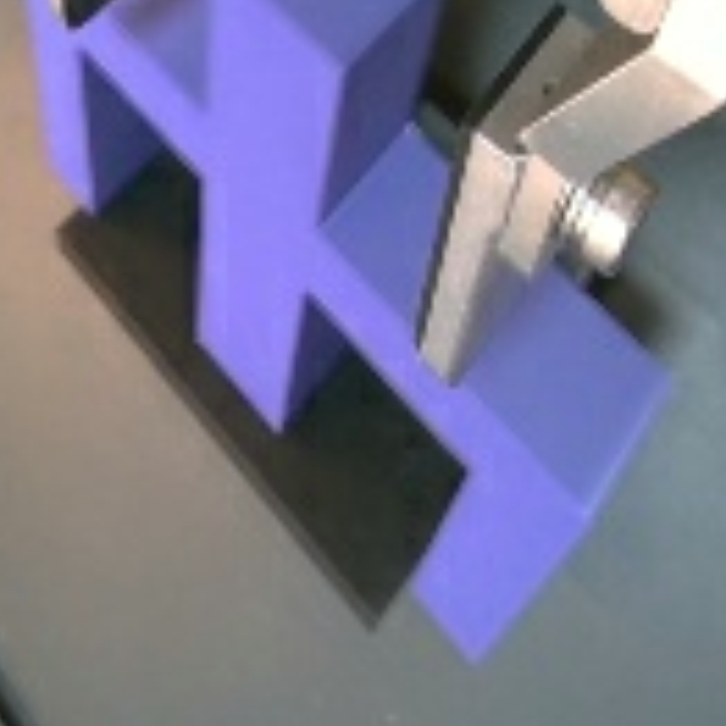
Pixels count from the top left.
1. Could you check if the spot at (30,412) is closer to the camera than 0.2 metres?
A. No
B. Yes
A.
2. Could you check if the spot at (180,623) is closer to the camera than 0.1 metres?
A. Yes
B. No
B.
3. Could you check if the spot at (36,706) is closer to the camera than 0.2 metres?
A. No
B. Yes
A.
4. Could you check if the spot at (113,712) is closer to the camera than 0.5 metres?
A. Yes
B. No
A.
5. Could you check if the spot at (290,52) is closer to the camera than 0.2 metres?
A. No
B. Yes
B.
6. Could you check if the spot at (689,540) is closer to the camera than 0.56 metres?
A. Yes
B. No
A.
